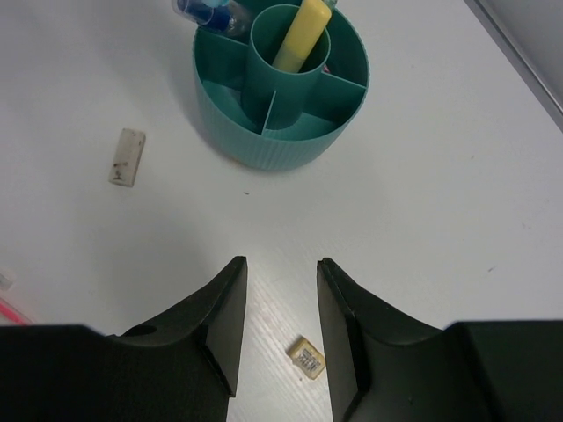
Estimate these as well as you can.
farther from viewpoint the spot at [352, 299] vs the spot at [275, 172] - The spot at [275, 172].
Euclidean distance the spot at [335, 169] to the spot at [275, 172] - 0.066 meters.
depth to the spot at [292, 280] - 0.341 meters.
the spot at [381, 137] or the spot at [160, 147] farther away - The spot at [381, 137].
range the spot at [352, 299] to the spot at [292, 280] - 0.248 meters.
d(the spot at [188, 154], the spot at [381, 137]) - 0.214 meters.
